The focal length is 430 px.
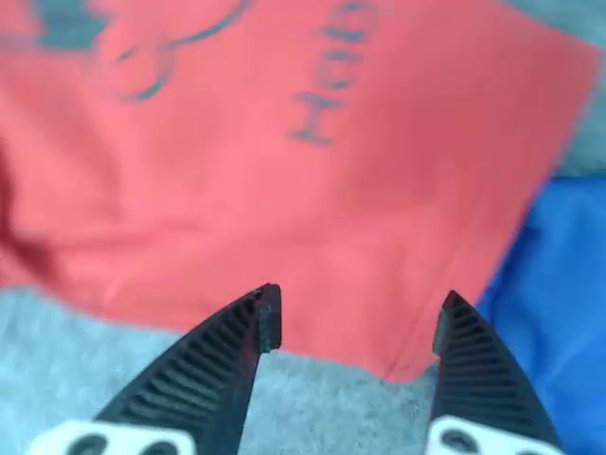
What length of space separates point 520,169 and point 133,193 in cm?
15.6

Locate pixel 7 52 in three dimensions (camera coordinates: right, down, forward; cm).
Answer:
(-11.0, -6.3, 15.3)

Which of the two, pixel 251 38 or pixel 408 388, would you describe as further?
pixel 408 388

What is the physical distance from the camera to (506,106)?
0.163 m

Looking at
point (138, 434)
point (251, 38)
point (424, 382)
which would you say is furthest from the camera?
point (424, 382)

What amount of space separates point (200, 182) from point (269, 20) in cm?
6.6

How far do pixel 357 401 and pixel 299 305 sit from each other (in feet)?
0.204

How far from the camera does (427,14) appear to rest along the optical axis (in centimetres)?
15.2

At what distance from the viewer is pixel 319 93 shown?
16.1cm

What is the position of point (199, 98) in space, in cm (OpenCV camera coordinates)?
(-4.2, -4.9, 16.1)

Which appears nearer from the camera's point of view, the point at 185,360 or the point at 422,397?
the point at 185,360

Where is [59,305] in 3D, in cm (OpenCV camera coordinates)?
(-11.4, 3.5, 19.2)

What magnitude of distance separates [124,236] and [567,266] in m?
0.176

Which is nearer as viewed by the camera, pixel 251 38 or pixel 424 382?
pixel 251 38

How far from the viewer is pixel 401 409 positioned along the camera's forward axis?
0.217 m

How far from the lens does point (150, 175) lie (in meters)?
0.171

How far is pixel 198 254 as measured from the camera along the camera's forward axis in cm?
18.4

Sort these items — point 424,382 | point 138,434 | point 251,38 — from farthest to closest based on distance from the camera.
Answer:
point 424,382 → point 251,38 → point 138,434

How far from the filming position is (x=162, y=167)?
6.69 inches

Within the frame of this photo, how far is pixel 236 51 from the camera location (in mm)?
155

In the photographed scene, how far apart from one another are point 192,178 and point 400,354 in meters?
0.122

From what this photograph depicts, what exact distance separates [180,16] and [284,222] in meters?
0.085

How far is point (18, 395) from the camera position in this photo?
8.29 inches
